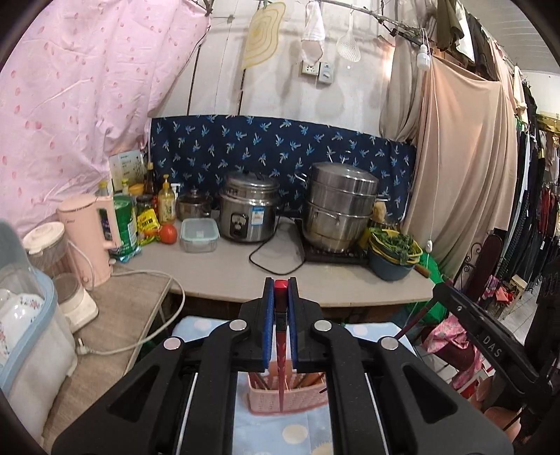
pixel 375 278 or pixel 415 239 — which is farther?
pixel 415 239

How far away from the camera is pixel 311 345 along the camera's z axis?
0.07 m

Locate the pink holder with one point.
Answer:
(277, 397)

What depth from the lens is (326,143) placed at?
1.00 metres

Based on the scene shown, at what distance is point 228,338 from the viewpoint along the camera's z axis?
0.07 meters

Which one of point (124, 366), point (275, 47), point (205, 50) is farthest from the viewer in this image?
point (205, 50)

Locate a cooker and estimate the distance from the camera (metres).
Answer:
(247, 217), 0.822 metres

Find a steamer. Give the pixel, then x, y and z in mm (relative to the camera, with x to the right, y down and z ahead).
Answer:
(341, 207), at (217, -71, 743)

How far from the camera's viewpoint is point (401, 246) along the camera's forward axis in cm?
70.0

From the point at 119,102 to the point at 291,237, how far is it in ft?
3.29

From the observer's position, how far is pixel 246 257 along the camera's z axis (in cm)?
80.4

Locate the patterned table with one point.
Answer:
(252,432)

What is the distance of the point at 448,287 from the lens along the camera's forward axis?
154 mm

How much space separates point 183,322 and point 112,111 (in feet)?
2.77

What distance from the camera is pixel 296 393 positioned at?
27.5cm

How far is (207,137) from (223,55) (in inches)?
19.78

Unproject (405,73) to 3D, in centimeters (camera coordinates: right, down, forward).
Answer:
(70.3, -86.6, 83.1)

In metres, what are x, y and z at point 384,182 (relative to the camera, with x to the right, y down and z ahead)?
(0.562, -0.239, 1.059)

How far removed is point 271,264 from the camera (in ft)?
2.60

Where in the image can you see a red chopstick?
(281, 354)

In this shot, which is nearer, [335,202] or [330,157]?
[335,202]

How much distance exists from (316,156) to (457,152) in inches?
33.10

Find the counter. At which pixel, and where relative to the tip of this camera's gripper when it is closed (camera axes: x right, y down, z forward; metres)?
(245,277), offset (-0.117, 0.131, 0.563)
